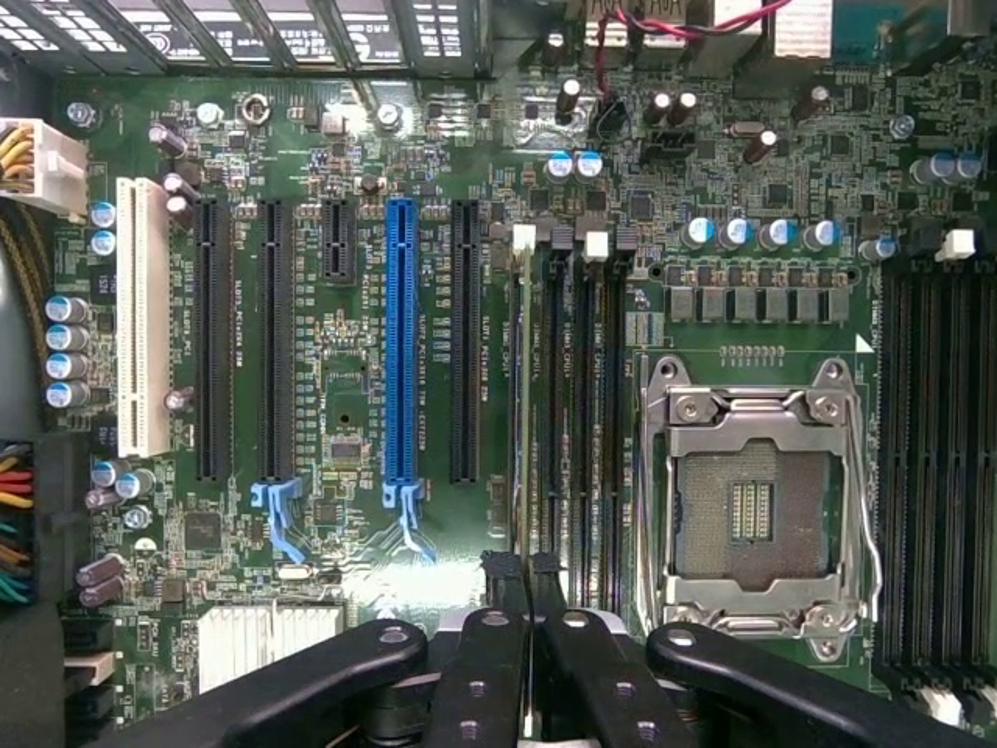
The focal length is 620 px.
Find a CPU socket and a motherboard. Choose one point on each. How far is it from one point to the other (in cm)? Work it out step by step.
CPU socket: at (756, 544), depth ≈ 20.5 cm
Motherboard: at (430, 328), depth ≈ 20.5 cm
Gap across the image ≈ 13.1 cm
Depth gap = 20.5 - 20.5 = 0.0 cm
Total distance = √(gap across the image² + depth gap²) = √(13.1² + 0.0²) = 13.1 cm
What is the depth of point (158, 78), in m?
0.20
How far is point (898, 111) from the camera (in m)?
0.21
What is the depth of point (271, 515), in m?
0.19
